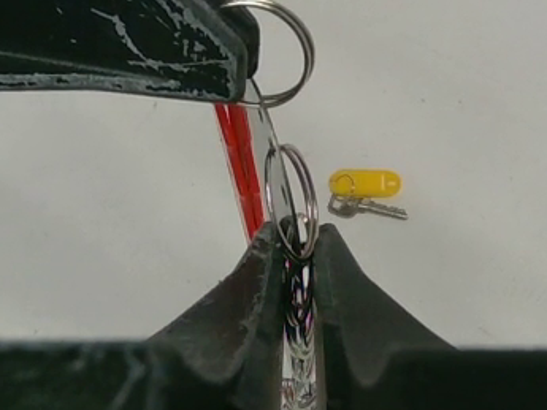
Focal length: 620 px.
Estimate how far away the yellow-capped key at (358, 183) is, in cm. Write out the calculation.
Actual size ≈ 4.8 cm
Endpoints: (328, 183), (400, 183)
Size in the image = 400 - 328 = 72 px
Depth = focal length · actual size / size in the image = 620 · 4.8 / 72 = 41.3 cm
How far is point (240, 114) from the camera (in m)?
0.143
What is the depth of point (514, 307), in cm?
35.7
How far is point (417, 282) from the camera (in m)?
0.374
